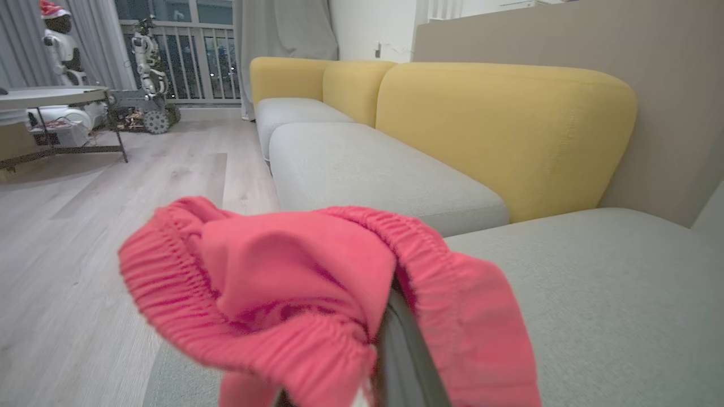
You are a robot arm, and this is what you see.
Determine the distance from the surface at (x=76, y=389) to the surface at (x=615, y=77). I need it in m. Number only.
1.475
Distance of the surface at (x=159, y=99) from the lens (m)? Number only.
2.516
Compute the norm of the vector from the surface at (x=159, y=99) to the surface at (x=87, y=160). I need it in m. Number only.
0.935
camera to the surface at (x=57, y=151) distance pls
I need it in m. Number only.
1.732
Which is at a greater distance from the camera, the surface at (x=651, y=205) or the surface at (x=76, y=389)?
surface at (x=651, y=205)
